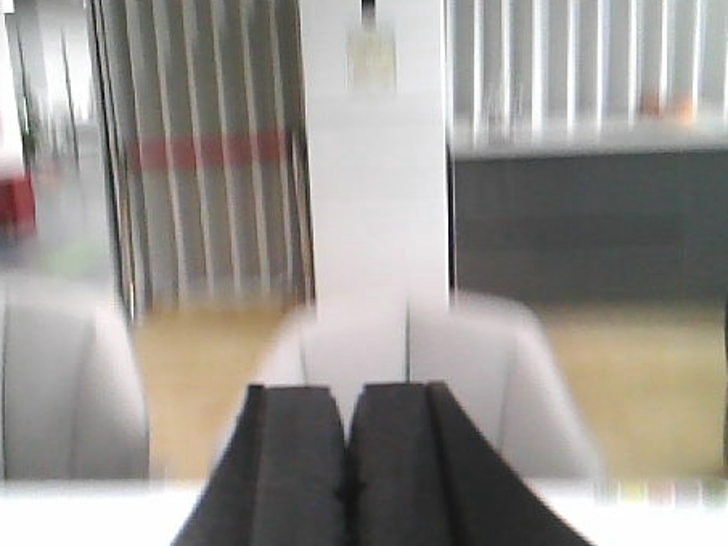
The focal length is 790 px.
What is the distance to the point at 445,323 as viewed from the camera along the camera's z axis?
1076mm

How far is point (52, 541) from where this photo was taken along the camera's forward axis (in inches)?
33.17

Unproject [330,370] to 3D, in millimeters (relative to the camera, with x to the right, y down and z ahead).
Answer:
(-46, 130, 1071)

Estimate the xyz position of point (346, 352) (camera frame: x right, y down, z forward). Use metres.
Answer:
(-0.024, 0.107, 1.077)

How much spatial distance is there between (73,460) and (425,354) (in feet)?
1.77

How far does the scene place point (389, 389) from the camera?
4.45 inches

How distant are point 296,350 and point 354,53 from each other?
2.18 meters

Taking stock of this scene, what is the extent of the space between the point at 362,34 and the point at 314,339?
7.158ft

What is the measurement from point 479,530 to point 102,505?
3.008ft

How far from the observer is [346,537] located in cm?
8.6

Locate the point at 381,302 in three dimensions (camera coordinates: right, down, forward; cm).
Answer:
(2.5, 4.1, 111.1)

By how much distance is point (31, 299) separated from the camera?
122.4 cm

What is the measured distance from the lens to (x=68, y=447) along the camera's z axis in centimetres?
117.6

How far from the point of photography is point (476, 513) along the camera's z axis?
8.5cm

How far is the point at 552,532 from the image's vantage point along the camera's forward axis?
82 millimetres

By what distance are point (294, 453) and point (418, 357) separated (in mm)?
990

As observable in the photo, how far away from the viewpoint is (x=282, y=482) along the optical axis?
0.09 meters

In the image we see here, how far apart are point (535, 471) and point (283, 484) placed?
95.7cm
